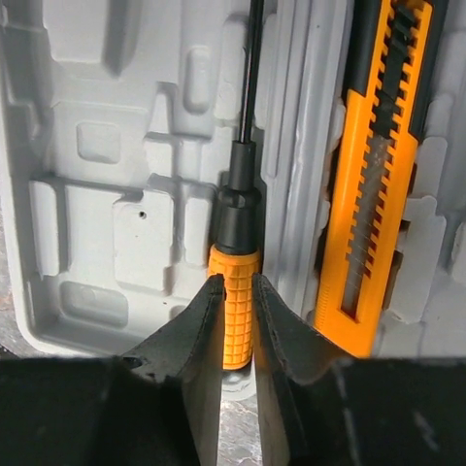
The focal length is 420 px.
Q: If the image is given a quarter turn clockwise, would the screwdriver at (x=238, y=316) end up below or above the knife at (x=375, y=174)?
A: Above.
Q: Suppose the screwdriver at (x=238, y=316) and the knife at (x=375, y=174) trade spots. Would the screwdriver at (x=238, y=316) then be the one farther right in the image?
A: Yes.
